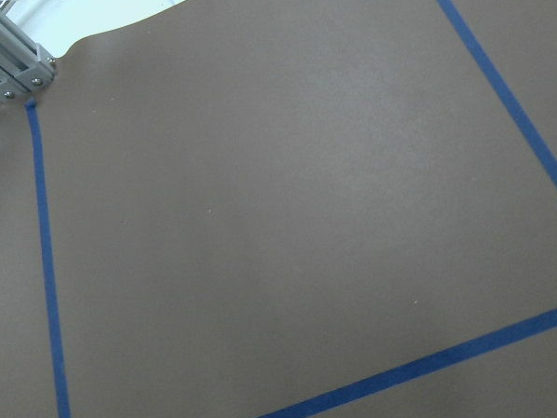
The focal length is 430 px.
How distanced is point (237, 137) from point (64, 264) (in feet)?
0.608

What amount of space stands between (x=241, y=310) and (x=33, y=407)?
180 millimetres

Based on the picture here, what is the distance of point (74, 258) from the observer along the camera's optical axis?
1.219 feet

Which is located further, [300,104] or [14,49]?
[14,49]

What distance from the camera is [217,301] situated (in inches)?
12.88

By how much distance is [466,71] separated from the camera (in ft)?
1.122

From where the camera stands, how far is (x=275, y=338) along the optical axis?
30.7 cm

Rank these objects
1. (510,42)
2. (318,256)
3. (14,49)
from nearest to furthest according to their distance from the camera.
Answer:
(318,256), (510,42), (14,49)

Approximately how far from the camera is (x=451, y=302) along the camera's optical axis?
0.287 meters

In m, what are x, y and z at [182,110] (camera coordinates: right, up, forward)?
(-0.089, 0.091, 0.398)

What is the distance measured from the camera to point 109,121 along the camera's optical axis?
41.5cm

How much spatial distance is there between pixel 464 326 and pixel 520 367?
0.128ft

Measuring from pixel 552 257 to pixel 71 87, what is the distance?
0.455 m

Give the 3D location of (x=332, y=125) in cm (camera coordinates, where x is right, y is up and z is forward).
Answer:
(4.5, 6.9, 35.5)

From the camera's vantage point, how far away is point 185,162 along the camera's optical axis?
0.378 metres

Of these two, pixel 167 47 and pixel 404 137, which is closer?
pixel 404 137

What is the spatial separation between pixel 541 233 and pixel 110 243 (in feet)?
1.088

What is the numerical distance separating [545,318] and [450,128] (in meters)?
0.150

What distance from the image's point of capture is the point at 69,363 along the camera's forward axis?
1.111ft

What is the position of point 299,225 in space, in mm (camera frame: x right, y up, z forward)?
(17, -13, 332)

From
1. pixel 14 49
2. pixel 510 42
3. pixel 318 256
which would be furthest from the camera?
pixel 14 49

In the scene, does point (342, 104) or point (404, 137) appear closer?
point (404, 137)

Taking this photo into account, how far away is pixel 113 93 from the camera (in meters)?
0.426
